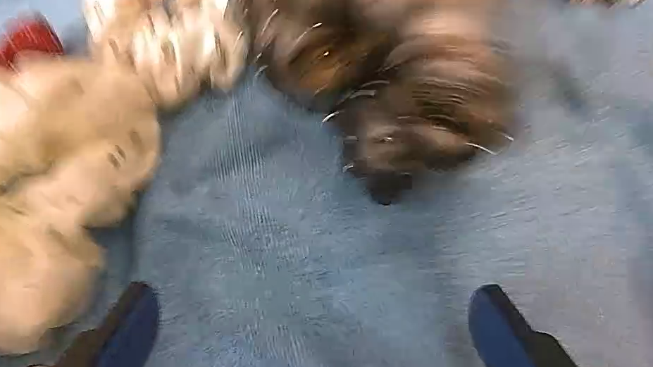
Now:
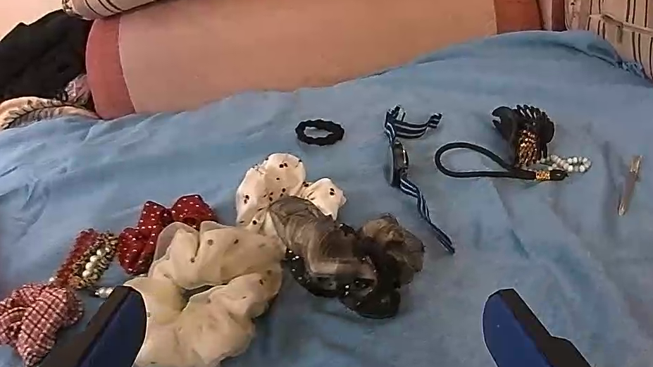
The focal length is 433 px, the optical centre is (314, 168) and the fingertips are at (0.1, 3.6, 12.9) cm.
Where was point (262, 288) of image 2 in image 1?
[114, 172]
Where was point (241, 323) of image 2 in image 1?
[73, 249]
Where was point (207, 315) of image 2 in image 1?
[15, 240]
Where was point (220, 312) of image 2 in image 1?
[34, 231]
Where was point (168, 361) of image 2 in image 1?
out of view
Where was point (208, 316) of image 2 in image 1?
[16, 242]
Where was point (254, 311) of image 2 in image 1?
[100, 220]
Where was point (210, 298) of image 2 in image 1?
[23, 203]
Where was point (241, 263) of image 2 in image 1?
[83, 125]
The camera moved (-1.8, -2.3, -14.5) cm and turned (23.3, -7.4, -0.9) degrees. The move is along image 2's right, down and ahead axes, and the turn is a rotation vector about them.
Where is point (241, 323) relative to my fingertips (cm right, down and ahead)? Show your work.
In image 1: (73, 249)
Lens distortion: too large to triangulate
Estimated depth ≈ 25.8 cm
Right of the camera ≈ -4.6 cm
Down from the camera ≈ 9.7 cm
Offset = (right, down, depth) - fingertips = (-4.6, 9.7, 25.8) - (0.1, 3.6, 12.9) = (-4.7, 6.1, 12.9) cm
Between the fingers? no
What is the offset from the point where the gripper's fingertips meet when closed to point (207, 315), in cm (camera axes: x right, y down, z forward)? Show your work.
In image 1: (15, 240)
Lens distortion: too large to triangulate
Estimated depth ≈ 25.7 cm
Right of the camera ≈ -6.8 cm
Down from the camera ≈ 9.3 cm
Offset = (right, down, depth) - fingertips = (-6.8, 9.3, 25.7) - (0.1, 3.6, 12.9) = (-6.9, 5.7, 12.8) cm
Between the fingers? no
